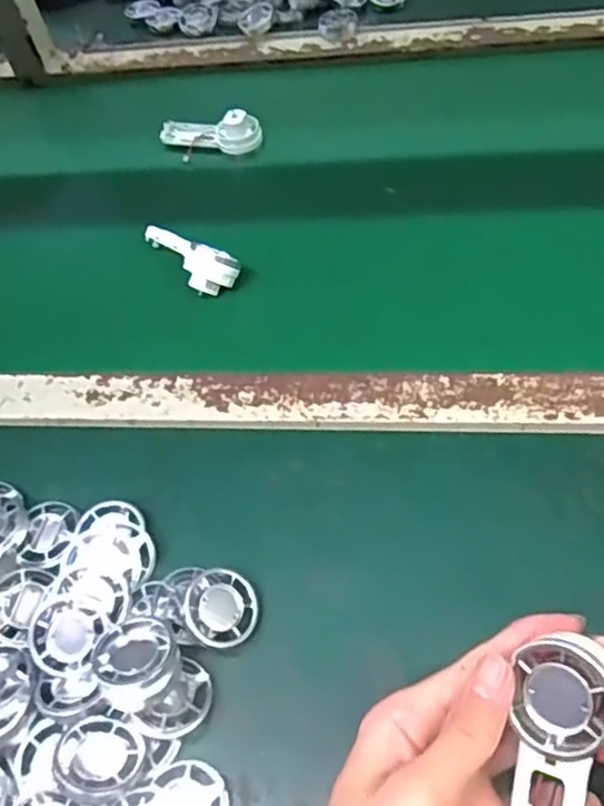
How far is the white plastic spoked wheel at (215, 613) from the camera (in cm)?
37.0
